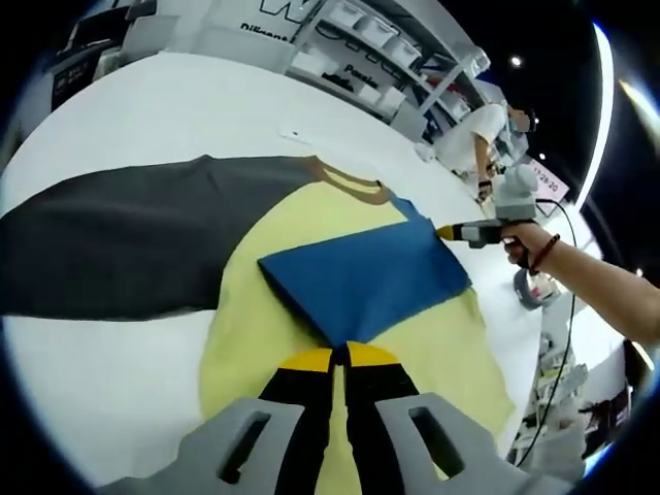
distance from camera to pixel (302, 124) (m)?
0.355 m.
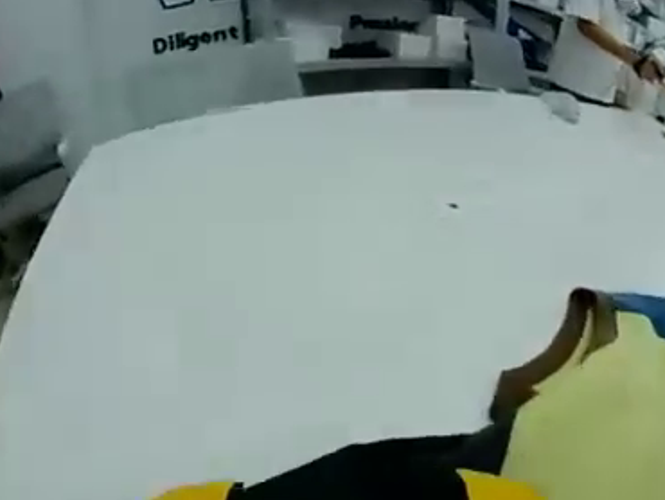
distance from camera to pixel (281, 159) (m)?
0.551 m.
